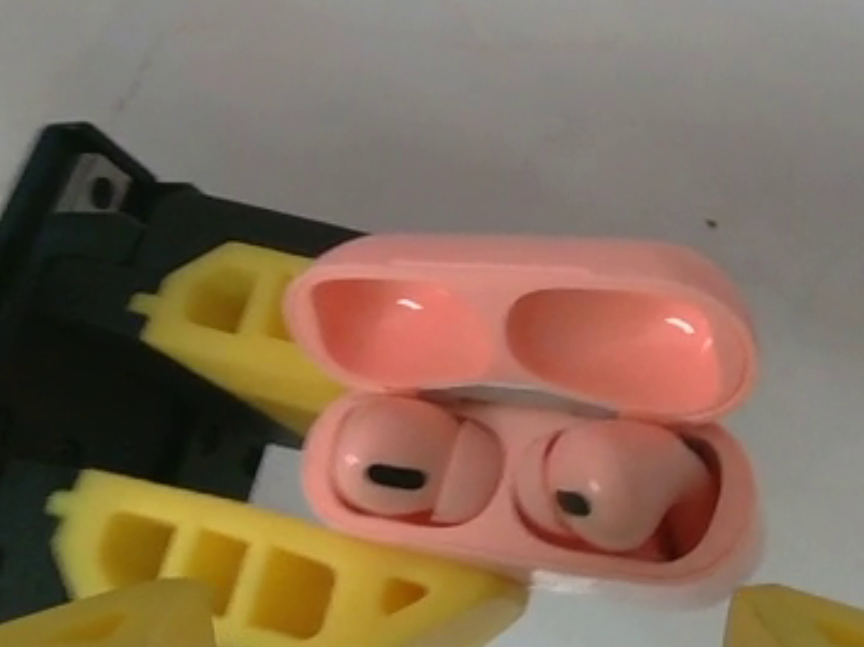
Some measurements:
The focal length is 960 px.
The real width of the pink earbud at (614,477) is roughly 1.7 centimetres.
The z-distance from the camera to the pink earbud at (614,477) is 10.5 centimetres.
